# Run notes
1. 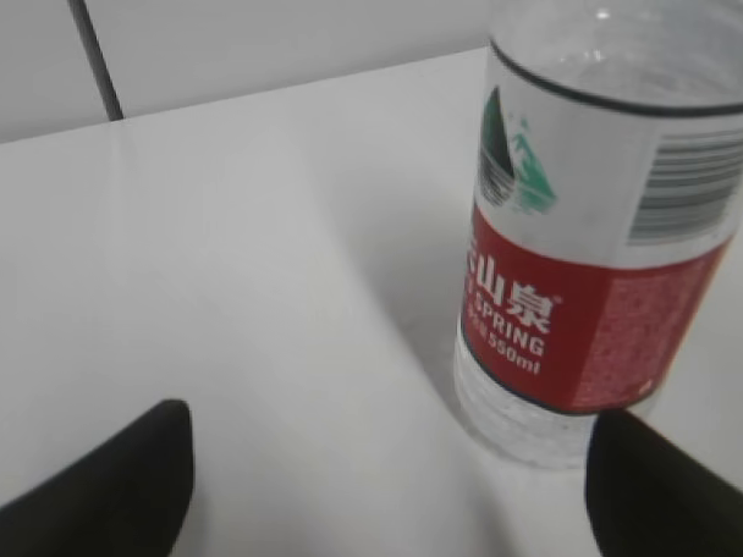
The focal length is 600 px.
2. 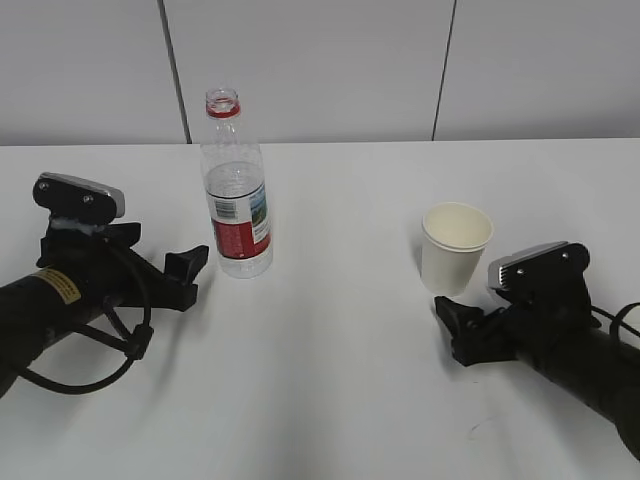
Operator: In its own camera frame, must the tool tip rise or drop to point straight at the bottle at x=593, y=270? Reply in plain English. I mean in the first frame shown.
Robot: Shift up.
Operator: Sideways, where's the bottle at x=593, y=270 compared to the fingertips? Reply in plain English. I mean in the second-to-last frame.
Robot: Around 4.1 cm right.
